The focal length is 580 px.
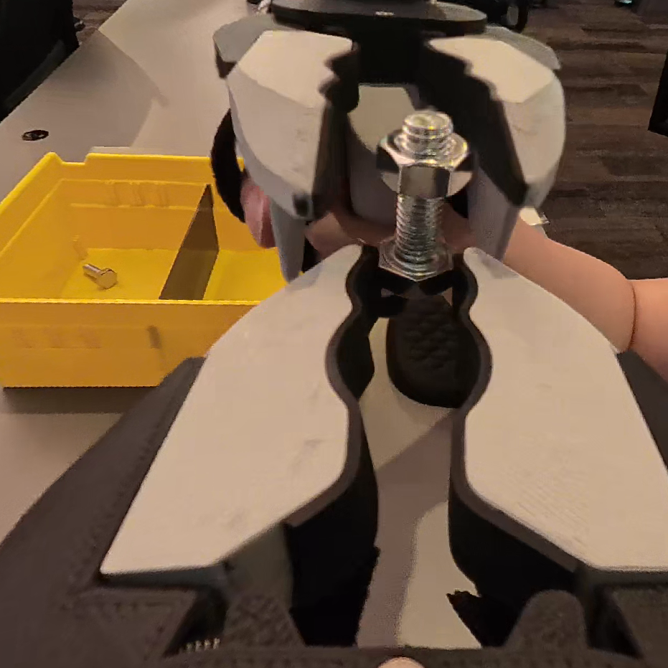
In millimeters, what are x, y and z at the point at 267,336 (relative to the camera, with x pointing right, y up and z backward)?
(-10, 0, -102)

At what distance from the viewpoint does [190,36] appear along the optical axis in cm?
123.8

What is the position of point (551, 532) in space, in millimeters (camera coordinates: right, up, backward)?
(26, -23, -66)

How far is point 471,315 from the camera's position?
0.331ft

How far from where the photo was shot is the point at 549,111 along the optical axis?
0.117m

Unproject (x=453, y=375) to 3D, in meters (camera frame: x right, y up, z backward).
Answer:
(0.102, -0.033, -0.468)

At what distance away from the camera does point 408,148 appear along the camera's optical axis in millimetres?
104

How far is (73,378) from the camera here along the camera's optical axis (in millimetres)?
488

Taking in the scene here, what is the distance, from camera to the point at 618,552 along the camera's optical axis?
6.3cm

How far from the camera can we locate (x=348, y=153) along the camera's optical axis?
19.0 cm

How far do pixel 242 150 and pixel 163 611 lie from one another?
8.9cm

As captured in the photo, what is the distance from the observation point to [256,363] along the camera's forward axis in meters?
0.096

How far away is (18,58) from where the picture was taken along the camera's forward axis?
44.63 inches
